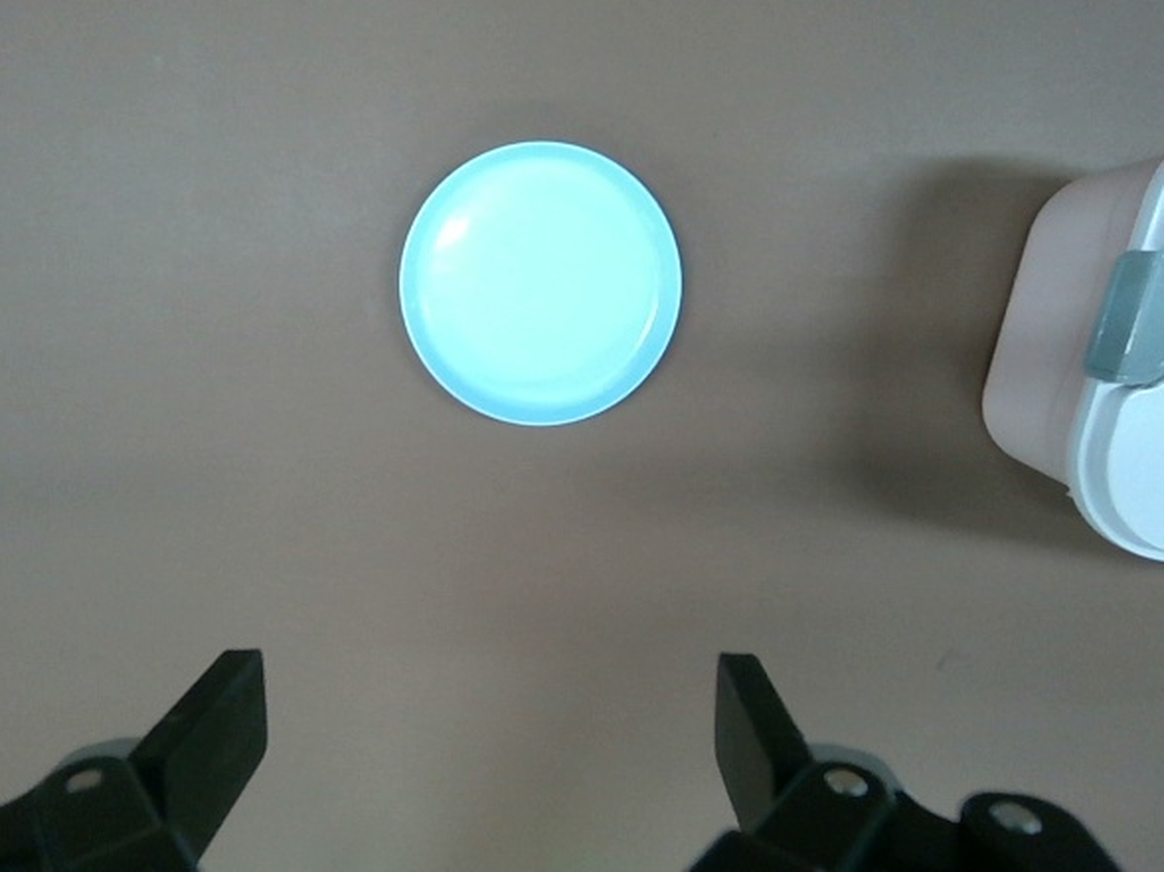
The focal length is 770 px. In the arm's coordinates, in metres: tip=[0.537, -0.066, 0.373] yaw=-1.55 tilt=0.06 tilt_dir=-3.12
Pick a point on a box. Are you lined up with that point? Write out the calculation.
Box: at (1093, 378)
Spot straight below the gripper: (523, 419)
Error right in the image ~ 0.294 m
Error up in the image ~ 0.037 m
Image right, in the arm's axes = (cos(yaw), sin(yaw)) = (cos(-1.55), sin(-1.55)) = (0.021, -1.000)
Image up, in the arm's axes = (-sin(yaw), cos(yaw)) = (1.000, 0.021)
Move = error right * image right + error up * image up = 0.294 * (0.021, -1.000) + 0.037 * (1.000, 0.021) = (0.043, -0.293) m
Goal = tip + move = (0.537, -0.066) + (0.043, -0.293) = (0.580, -0.359) m
Distance to move = sqrt(0.043**2 + (-0.293)**2) = 0.296 m
Lined up (within 0.02 m)? 0.296 >= 0.02, so no
